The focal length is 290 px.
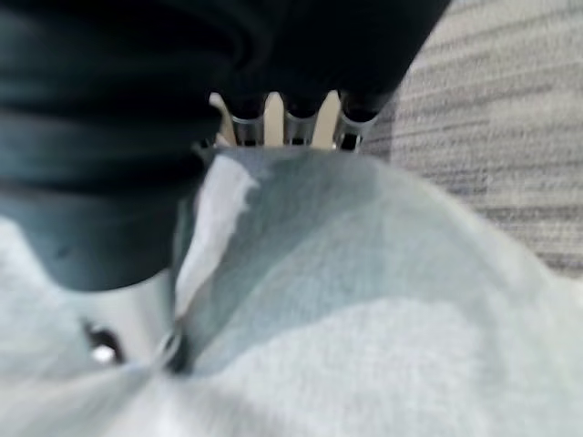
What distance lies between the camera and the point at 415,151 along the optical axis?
1.422 ft

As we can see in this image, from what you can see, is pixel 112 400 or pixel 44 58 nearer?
pixel 44 58

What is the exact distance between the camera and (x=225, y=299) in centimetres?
10.9

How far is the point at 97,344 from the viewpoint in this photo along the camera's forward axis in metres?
0.077

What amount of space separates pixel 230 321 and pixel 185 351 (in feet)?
0.059

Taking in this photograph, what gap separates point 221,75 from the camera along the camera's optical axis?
0.192 feet

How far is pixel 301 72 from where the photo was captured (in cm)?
7.9

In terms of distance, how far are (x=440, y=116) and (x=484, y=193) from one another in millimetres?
140

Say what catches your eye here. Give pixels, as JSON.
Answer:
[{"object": "cushion", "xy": [364, 318]}]

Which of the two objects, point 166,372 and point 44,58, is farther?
point 166,372

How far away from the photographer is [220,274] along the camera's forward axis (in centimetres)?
11.3

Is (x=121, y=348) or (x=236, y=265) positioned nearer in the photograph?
(x=121, y=348)

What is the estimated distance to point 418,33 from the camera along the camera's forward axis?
0.071 m

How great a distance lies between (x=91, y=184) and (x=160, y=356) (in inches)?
2.37

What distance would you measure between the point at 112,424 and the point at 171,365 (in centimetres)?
2.2

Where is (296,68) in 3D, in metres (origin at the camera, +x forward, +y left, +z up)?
(0.077, -0.005, 0.044)

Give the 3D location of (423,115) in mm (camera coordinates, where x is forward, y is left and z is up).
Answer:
(446, -224, 181)

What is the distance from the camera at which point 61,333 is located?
11.0 centimetres
